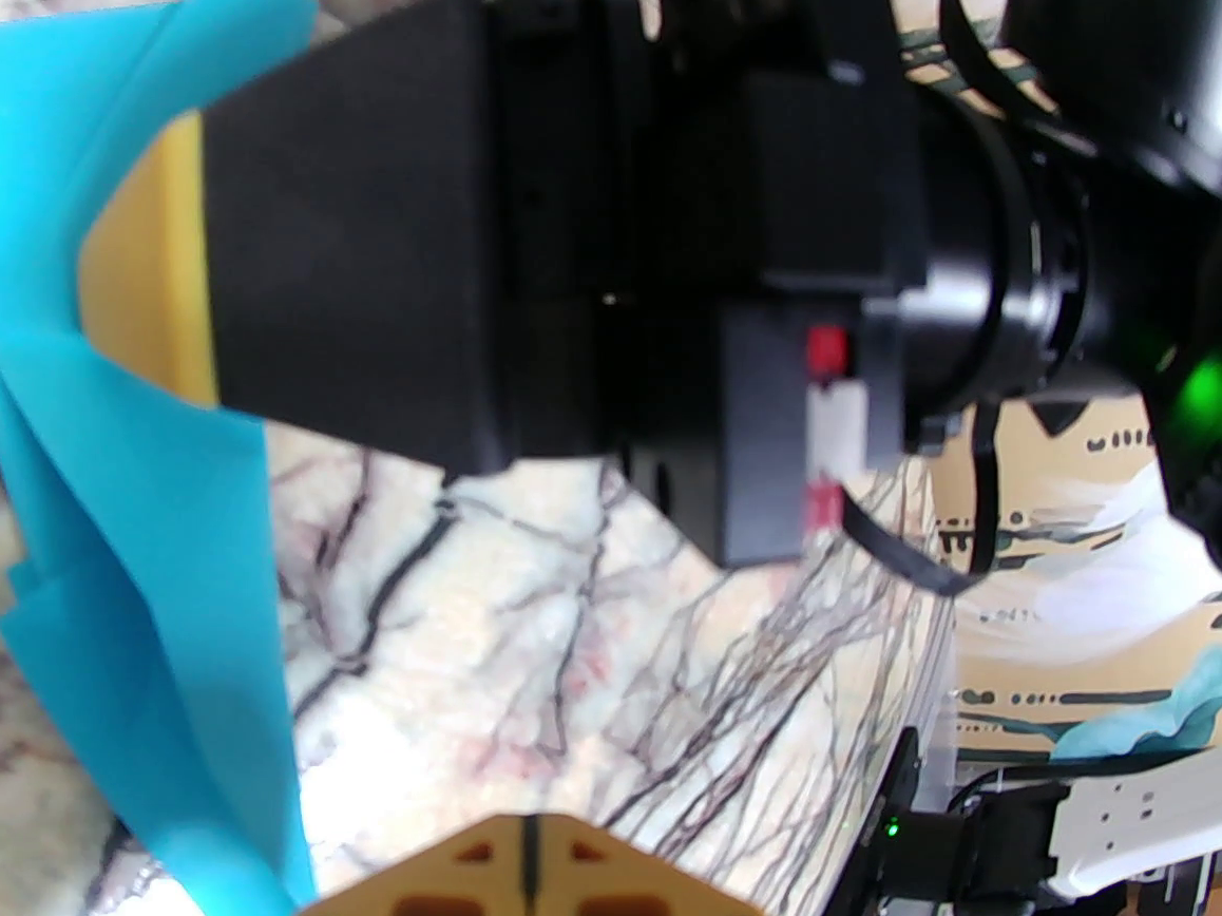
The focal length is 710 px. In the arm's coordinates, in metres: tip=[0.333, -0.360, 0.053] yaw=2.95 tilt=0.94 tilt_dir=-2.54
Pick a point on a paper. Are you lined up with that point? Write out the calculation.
Paper: at (139, 631)
Where the gripper would land if it went straight down: (333, 758)
Gap right in the picture ≈ -0.038 m
Gap up in the picture ≈ 0.025 m
Picture right, in the arm's axes = (cos(yaw), sin(yaw)) = (cos(2.95), sin(2.95)) = (-0.982, 0.190)
Picture up, in the arm's axes = (-sin(yaw), cos(yaw)) = (-0.190, -0.982)
Move = gap right * picture right + gap up * picture up = -0.038 * (-0.982, 0.190) + 0.025 * (-0.190, -0.982) = (0.033, -0.032) m
Target = tip + move = (0.333, -0.360) + (0.033, -0.032) = (0.366, -0.392) m
Distance to move = sqrt(0.033^2 + (-0.032)^2) = 0.046 m
Lined up (within 0.02 m)? 0.046 >= 0.02, so no
